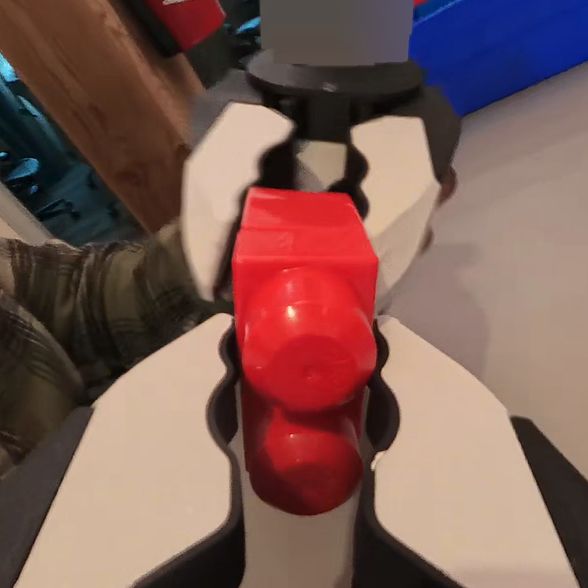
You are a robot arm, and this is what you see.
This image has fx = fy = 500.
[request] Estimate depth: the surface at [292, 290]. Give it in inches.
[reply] about 3.9 in
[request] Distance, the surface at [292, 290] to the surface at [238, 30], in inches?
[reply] about 118.3 in
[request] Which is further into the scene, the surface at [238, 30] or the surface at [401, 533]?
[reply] the surface at [238, 30]
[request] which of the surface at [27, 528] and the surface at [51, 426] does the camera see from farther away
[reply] the surface at [51, 426]
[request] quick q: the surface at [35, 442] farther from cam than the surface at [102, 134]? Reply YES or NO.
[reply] NO
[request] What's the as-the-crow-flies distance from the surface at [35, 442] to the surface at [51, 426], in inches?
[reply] about 0.8 in
